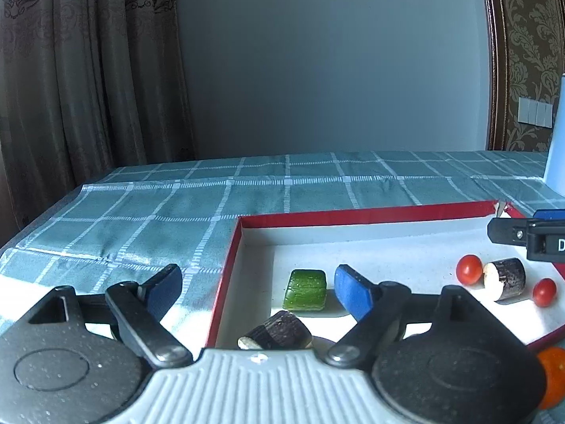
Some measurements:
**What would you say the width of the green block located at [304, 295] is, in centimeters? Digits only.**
3.1

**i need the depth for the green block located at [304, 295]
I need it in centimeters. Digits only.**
20.6

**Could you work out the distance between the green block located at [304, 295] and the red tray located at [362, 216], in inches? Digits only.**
4.9

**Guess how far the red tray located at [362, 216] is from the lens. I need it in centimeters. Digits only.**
29.2

